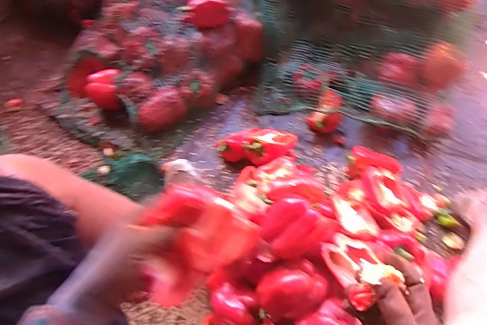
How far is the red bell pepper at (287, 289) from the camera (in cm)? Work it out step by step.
Edge pixels: (255, 289), (329, 289)
Real span ≈ 12.4 cm
Span in the image = 329 - 255 = 74 px
Focal length ≈ 340 px
Distance = focal length * real span / span in the image = 340 * 12.4 / 74 = 57.0 cm
